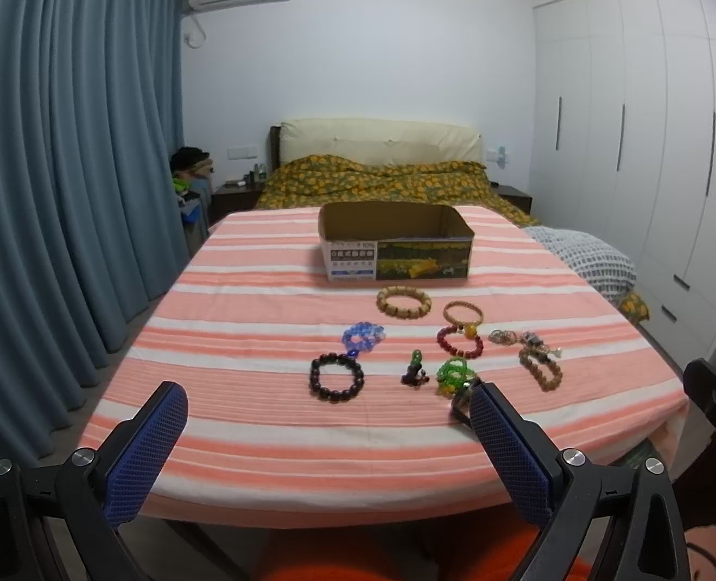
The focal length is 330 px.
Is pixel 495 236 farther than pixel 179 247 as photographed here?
No

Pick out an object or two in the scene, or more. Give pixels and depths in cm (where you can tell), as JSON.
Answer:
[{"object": "red bead bracelet", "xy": [460, 341]}, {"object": "bed", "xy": [385, 180], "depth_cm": 236.6}, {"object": "black bead bracelet", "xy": [336, 376]}, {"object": "thin orange bangle", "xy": [462, 313]}, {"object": "open cardboard box", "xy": [394, 240]}, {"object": "brown bead bracelet", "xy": [541, 370]}]

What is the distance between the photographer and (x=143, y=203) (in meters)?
1.63

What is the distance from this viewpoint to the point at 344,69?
2.26 meters

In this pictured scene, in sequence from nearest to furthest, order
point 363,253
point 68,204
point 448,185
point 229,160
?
point 363,253
point 68,204
point 448,185
point 229,160

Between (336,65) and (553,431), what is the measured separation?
9.085ft

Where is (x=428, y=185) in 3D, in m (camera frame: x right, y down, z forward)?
(0.524, -0.764, 2.325)

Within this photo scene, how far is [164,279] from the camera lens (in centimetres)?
190.2

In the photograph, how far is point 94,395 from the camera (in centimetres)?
115.9

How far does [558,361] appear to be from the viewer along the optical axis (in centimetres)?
42.3

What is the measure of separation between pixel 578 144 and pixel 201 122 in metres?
3.12

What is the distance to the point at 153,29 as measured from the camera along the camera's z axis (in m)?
1.44

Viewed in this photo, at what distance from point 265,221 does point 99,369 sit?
4.105ft

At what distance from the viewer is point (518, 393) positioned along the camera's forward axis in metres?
0.37

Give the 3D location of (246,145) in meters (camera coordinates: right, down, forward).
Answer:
(-0.913, -1.226, 2.505)

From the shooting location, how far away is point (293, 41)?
208.9cm

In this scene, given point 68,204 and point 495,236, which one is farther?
point 68,204

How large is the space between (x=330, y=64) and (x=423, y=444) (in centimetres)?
275.4
